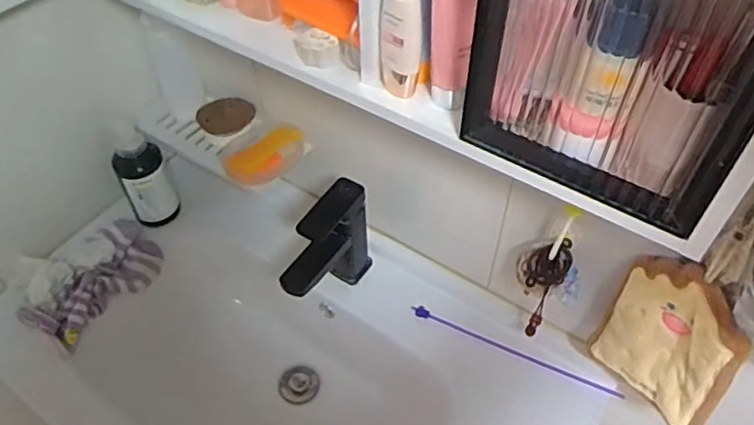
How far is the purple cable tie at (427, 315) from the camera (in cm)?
83.5
